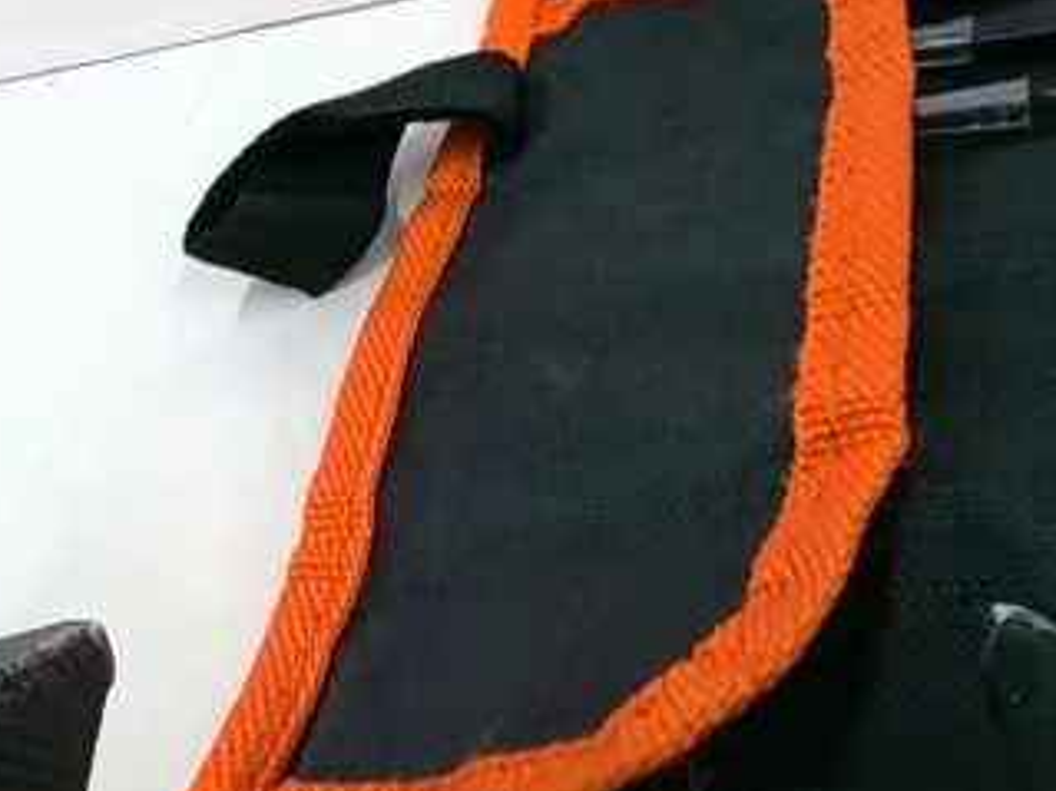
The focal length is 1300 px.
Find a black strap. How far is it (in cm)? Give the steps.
Position in the image: (296, 210)
Endpoints: (227, 267), (488, 53)
Apparent size = √((488 - 227)² + (267 - 53)²) = 338 px
Real size ≈ 4.6 cm
Depth = focal length × real size / apparent size = 1300 × 4.6 / 338 = 17.7 cm
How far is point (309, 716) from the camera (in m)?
0.131
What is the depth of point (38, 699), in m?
0.085
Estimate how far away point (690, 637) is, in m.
0.117
